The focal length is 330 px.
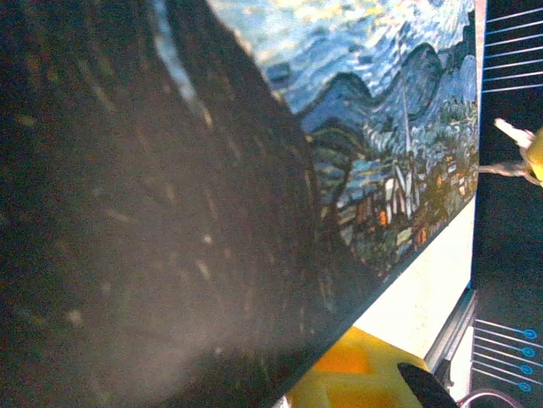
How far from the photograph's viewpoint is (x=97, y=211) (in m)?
0.034

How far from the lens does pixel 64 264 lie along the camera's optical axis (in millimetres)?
33

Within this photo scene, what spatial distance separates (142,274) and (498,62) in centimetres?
68.3

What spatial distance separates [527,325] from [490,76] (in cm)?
44.2

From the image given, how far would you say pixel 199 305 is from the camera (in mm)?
42

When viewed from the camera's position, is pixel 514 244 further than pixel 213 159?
Yes

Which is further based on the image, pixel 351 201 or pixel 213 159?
pixel 351 201

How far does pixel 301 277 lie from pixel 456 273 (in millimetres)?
511

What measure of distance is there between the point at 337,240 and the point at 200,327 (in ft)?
0.101

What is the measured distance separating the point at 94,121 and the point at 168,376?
1.18 inches

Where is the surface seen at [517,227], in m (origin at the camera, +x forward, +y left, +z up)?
(0.567, -0.428, -0.041)

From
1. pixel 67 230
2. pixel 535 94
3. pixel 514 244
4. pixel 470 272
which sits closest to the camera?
pixel 67 230

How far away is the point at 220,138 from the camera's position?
45mm

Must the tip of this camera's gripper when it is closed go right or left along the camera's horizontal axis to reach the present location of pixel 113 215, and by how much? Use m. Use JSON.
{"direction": "left", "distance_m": 0.018}

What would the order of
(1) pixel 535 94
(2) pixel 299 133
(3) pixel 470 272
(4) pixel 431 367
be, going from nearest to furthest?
(2) pixel 299 133 < (4) pixel 431 367 < (1) pixel 535 94 < (3) pixel 470 272

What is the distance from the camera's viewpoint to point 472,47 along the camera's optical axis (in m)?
0.113

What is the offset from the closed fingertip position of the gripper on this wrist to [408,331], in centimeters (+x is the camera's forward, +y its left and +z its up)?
(24.4, -14.0, -9.8)

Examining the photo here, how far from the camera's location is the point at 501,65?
540 millimetres

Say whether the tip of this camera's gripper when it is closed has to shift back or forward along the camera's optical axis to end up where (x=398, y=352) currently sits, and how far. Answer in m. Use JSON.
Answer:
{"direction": "back", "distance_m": 0.027}

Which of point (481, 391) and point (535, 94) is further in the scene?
point (481, 391)

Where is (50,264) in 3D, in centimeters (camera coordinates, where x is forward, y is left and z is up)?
(3.2, 2.2, -0.6)

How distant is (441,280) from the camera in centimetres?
42.2

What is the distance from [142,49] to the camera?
0.037 meters

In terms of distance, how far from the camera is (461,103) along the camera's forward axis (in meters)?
0.107

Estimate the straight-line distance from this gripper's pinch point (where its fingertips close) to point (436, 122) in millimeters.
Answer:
73

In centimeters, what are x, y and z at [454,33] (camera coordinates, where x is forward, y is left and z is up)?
(10.2, -5.7, 5.3)
